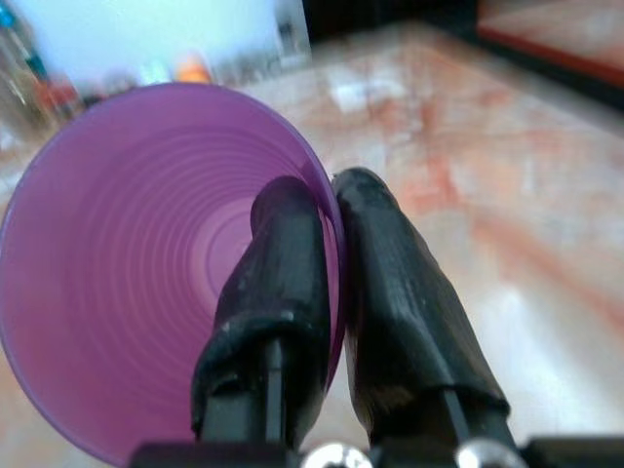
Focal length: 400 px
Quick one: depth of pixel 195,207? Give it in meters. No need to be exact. 0.14 meters from the camera.
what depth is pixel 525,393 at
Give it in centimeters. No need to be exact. Its depth is about 18 centimeters.
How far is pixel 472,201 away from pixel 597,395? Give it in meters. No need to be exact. roughly 0.16 meters
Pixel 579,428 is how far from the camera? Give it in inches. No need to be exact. About 6 inches from the camera.
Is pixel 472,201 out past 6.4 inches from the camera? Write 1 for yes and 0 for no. 1
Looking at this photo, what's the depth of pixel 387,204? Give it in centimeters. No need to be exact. 8 centimeters.
